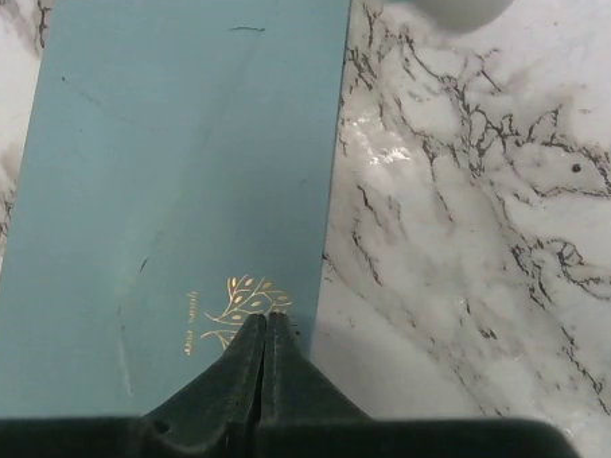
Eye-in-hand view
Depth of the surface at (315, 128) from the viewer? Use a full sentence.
The estimated depth of the surface at (315, 128) from the camera is 161mm.

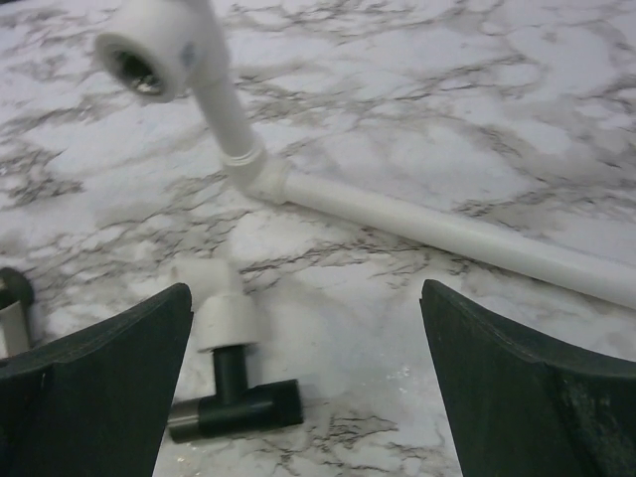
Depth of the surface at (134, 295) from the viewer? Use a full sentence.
The estimated depth of the surface at (134, 295) from the camera is 281mm.

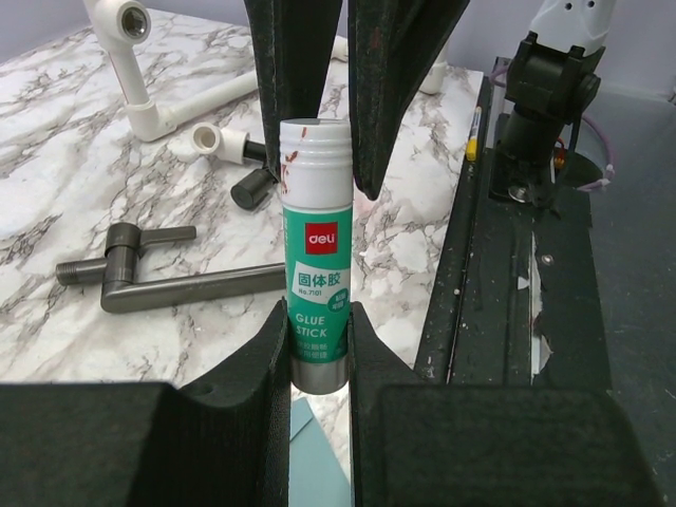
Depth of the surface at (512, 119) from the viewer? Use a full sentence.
The estimated depth of the surface at (512, 119) from the camera is 497mm.

